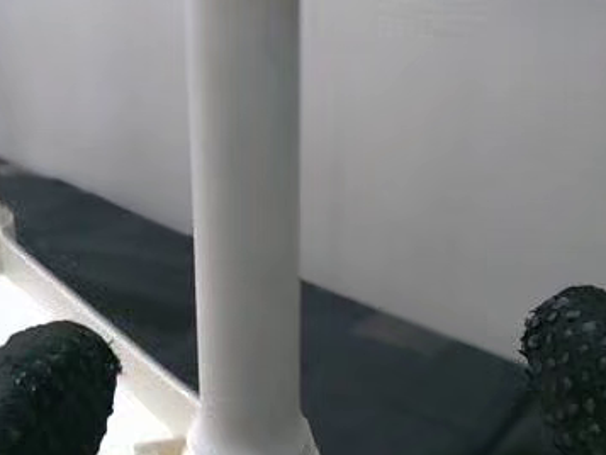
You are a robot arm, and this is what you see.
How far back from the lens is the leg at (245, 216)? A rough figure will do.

0.27 metres

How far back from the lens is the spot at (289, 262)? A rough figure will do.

0.29 metres

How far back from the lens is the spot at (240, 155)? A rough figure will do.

0.26 metres

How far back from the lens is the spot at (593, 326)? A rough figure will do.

0.09 metres

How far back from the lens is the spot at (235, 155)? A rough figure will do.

0.26 metres

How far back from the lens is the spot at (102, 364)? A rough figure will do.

0.09 metres

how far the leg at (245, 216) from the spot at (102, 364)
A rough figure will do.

0.18 metres

